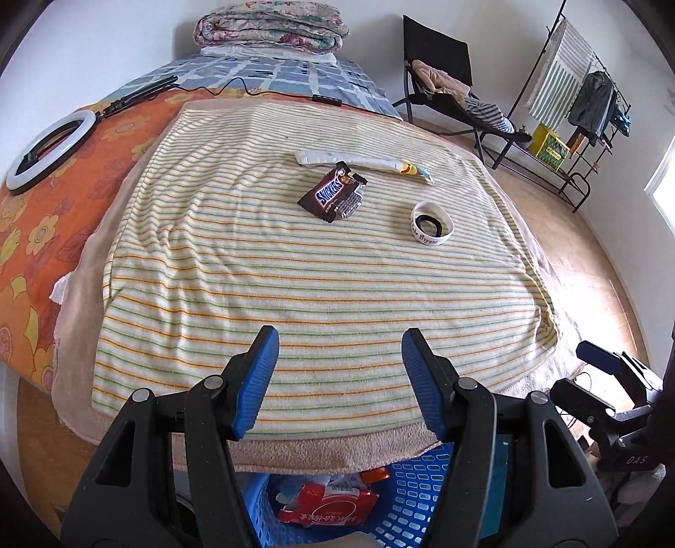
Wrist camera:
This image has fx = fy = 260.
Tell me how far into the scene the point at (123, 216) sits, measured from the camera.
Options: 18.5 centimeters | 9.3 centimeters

18.5 centimeters

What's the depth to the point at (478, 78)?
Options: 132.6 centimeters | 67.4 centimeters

132.6 centimeters

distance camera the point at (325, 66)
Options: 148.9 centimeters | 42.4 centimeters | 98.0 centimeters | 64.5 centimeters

98.0 centimeters

